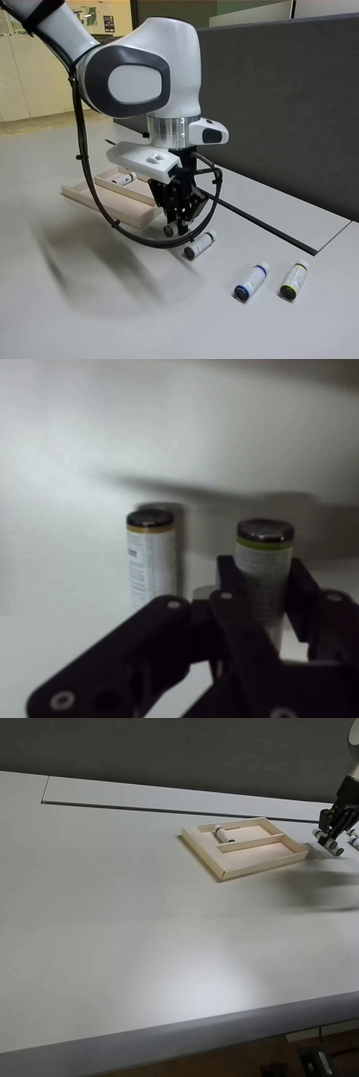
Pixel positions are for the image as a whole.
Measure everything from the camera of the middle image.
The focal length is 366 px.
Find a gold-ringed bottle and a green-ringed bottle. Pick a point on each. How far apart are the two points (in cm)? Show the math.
Gold-ringed bottle: pixel (153, 566), depth ≈ 17.9 cm
Green-ringed bottle: pixel (264, 550), depth ≈ 15.1 cm
Gap across the image ≈ 5.0 cm
Depth gap = 17.9 − 15.1 = 2.8 cm
Distance = √(gap across the image² + depth gap²) = √(5.0² + 2.8²) = 5.7 cm
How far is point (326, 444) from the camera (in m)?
0.181
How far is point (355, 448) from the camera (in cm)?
18.2
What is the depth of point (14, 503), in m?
0.195
